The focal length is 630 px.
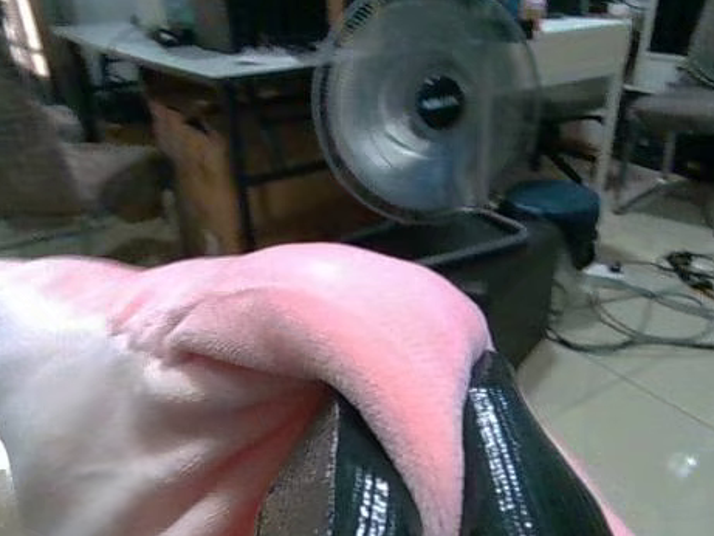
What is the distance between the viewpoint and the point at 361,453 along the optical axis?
63 millimetres

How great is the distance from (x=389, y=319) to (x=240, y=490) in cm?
3.8

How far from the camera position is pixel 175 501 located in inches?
3.93

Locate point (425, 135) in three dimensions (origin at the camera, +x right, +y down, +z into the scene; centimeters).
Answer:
(12.3, -23.9, 116.4)

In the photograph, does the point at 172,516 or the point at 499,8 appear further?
the point at 499,8

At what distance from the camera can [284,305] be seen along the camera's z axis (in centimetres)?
7.8

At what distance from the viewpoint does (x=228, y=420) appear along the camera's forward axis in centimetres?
9.6

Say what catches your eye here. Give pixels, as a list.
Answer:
- wooden desk (216, 62)

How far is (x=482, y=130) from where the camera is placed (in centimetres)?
119.0

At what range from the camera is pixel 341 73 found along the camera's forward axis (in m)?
1.131

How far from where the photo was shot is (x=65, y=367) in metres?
0.136

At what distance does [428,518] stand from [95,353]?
0.294 feet

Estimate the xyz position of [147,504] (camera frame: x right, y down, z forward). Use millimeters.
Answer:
(-35, 40, 104)

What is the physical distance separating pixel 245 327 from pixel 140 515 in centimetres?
4.4

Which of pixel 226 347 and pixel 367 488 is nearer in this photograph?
pixel 367 488

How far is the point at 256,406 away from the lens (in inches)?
3.63

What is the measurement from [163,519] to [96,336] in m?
0.045
